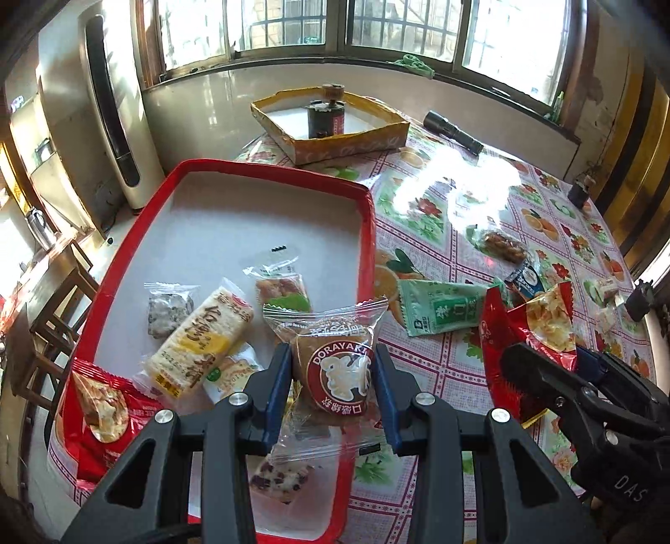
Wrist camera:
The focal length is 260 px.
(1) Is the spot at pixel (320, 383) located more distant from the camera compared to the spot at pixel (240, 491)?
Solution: yes
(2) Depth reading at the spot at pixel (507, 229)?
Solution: The depth is 12.3 inches.
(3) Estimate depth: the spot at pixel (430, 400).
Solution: I'd say 3.1 inches.
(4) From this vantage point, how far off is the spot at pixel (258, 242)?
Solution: About 8.3 inches from the camera.
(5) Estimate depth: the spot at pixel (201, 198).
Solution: I'd say 8.6 inches.
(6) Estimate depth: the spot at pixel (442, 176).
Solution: Close to 14.1 inches.
